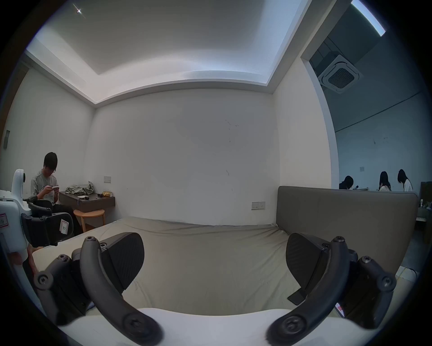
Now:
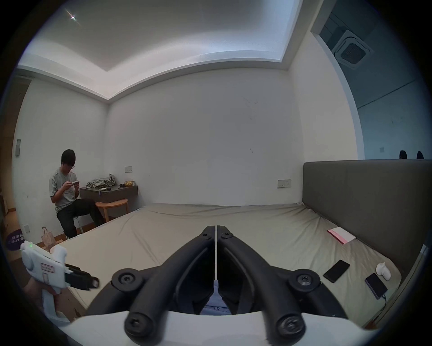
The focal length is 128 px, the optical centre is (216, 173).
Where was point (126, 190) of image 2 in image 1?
[104, 200]
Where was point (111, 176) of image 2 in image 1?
[89, 183]
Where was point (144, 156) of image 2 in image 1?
[123, 168]
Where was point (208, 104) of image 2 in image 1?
[190, 123]
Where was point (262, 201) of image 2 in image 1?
[235, 222]
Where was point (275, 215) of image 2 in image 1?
[246, 237]
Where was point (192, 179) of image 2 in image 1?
[168, 197]
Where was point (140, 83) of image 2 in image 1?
[128, 92]
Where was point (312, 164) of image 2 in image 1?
[286, 188]
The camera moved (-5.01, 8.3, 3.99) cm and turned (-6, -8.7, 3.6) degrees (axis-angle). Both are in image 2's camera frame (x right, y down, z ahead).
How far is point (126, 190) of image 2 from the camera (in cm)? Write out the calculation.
Same point in image 1: (104, 200)
Lens distortion: too large to triangulate
Estimated depth ≈ 144.8 cm
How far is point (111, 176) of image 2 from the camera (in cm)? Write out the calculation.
Same point in image 1: (89, 183)
Lens distortion: too large to triangulate
Estimated depth ≈ 160.6 cm
